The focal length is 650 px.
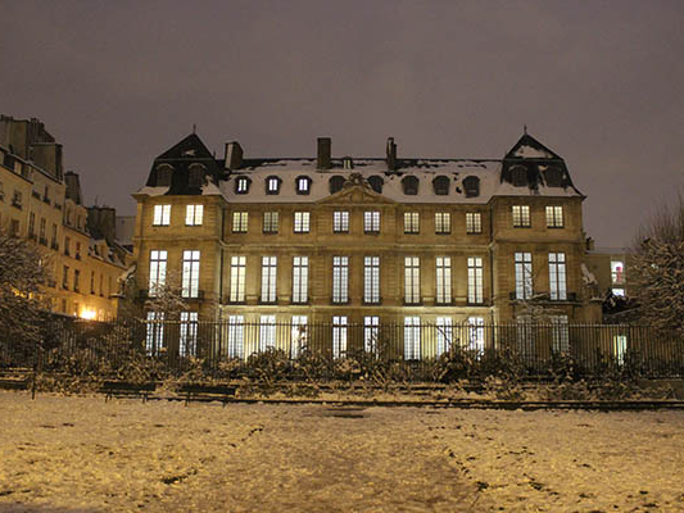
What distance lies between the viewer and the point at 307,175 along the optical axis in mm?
40302

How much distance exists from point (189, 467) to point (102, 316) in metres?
46.5

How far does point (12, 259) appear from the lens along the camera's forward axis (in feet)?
64.7

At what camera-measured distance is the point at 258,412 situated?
15018 millimetres

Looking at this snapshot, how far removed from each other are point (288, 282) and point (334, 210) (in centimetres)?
503

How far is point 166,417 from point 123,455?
4.82 m

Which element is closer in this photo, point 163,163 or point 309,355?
point 309,355

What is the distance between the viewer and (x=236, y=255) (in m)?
39.0

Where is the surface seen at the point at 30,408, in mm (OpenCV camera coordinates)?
(-6897, 3363, 14468)

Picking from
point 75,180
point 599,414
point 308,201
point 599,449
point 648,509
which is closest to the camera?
point 648,509

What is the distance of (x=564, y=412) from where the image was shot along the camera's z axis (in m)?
16.2

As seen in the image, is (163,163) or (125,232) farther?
(125,232)

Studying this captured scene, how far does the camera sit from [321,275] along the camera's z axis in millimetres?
37668

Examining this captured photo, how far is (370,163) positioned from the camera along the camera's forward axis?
41767 millimetres

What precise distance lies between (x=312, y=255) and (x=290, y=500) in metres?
31.8

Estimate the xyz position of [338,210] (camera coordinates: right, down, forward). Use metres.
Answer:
(-0.23, -2.69, 38.44)

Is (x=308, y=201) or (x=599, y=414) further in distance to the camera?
(x=308, y=201)

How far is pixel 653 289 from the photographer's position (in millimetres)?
17410

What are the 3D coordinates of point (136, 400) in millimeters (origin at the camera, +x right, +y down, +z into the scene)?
(-5506, 3872, 17519)

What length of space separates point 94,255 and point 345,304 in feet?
77.4

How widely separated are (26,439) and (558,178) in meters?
34.1

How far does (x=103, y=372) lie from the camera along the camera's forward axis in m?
19.8

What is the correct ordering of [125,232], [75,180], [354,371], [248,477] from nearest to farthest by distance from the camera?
1. [248,477]
2. [354,371]
3. [75,180]
4. [125,232]
